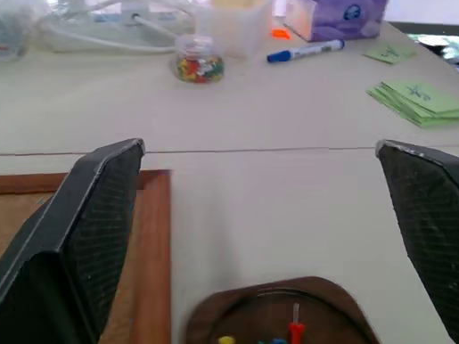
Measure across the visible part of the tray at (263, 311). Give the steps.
True size ≈ 8.7 cm
Opposite edges: (192, 311), (361, 311)
Size in pixels = 361 − 192 = 169 px
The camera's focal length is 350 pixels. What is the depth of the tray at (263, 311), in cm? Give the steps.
Depth = focal length × true size / size in pixels = 350 × 8.7 / 169 = 18.0 cm
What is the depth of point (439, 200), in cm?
7.3
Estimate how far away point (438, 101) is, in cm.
38.9
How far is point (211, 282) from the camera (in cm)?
20.3
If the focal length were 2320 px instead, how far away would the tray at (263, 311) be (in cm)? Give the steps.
Depth = focal length × true size / size in pixels = 2320 × 8.7 / 169 = 119.4 cm
